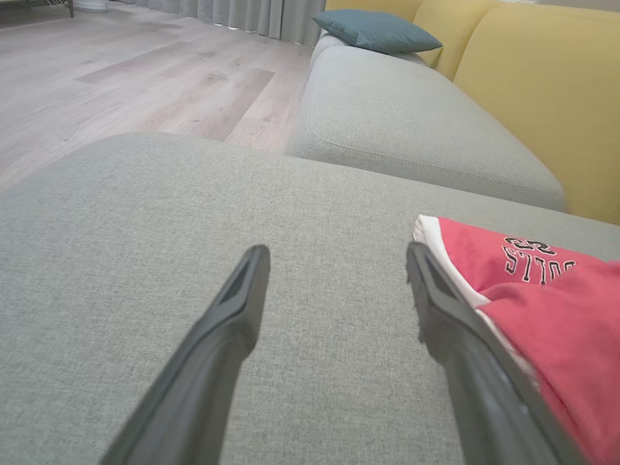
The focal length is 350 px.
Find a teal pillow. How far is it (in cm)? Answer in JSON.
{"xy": [378, 32], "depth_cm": 154.2}
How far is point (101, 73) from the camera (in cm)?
157.0
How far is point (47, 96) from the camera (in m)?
1.263
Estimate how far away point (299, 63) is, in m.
2.673
